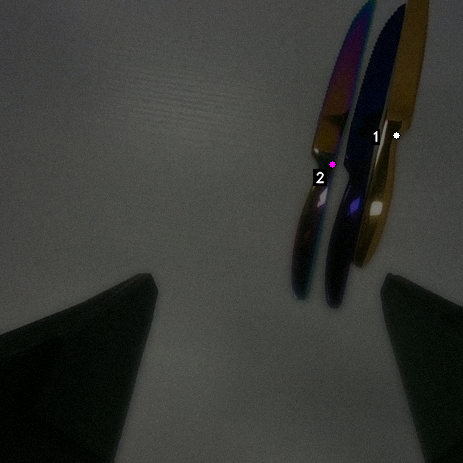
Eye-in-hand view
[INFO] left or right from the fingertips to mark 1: right
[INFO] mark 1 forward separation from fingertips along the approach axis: 13.9 cm
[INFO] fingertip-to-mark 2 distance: 14.2 cm
